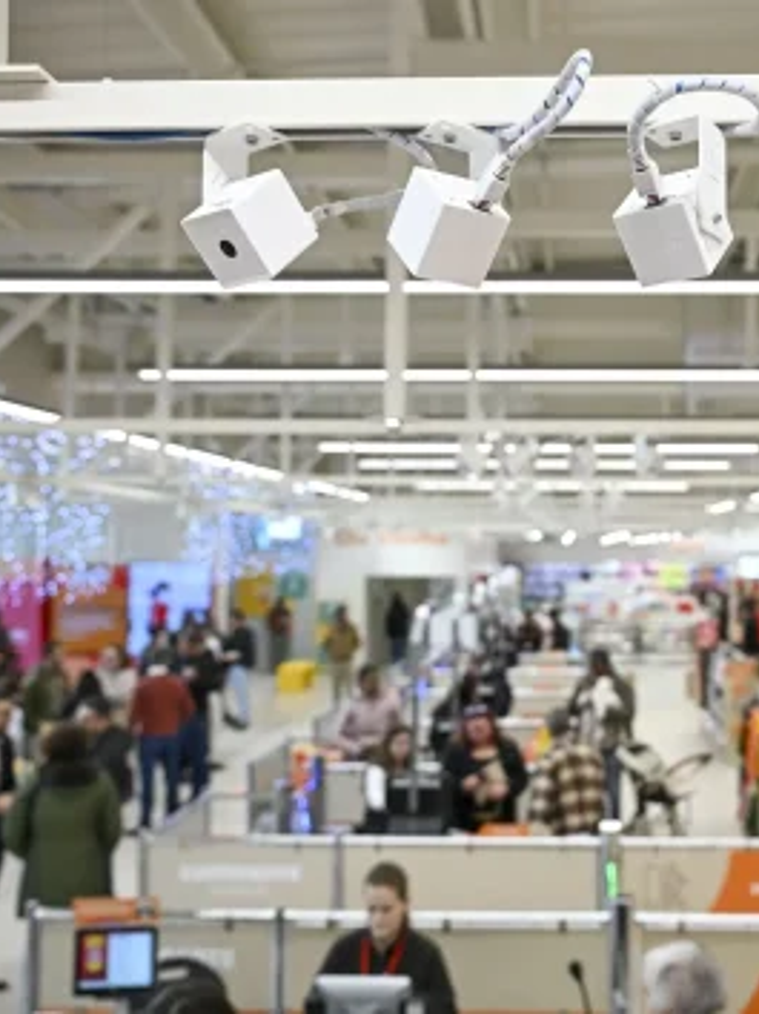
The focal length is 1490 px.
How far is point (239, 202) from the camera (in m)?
2.590
